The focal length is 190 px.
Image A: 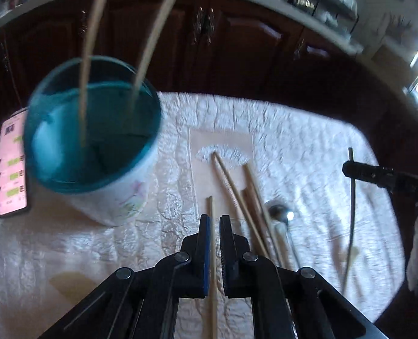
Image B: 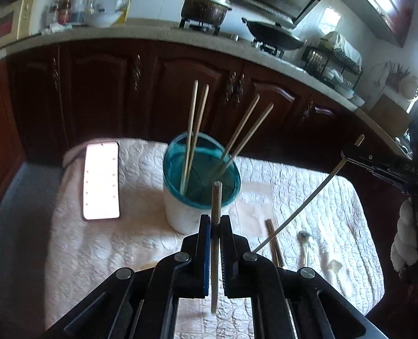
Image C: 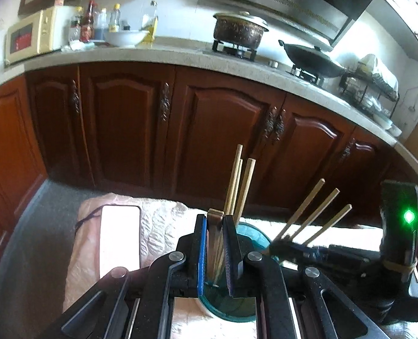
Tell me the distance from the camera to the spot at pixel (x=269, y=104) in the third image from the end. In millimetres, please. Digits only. 310
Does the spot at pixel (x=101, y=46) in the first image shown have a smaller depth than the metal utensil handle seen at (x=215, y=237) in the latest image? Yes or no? No.
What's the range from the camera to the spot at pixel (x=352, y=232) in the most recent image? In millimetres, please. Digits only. 360
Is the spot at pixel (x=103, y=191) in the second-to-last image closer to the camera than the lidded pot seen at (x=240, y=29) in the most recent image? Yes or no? Yes.
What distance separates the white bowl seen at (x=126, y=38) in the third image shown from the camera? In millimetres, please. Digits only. 514
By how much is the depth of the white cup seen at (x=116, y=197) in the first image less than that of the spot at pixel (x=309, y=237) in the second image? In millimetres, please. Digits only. 261
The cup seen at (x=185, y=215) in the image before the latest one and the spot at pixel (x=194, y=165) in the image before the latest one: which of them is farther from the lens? spot at pixel (x=194, y=165) in the image before the latest one
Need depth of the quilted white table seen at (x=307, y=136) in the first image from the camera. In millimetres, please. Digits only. 321
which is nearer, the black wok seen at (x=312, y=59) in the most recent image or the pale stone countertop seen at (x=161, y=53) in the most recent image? pale stone countertop
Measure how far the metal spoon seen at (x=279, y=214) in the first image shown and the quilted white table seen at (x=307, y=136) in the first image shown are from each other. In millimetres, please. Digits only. 173
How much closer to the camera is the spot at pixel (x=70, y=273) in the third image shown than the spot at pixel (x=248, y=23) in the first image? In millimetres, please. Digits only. 297
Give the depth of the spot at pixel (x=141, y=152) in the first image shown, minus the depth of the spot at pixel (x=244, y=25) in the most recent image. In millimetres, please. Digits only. -453
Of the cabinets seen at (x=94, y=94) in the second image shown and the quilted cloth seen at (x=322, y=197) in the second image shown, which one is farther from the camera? cabinets
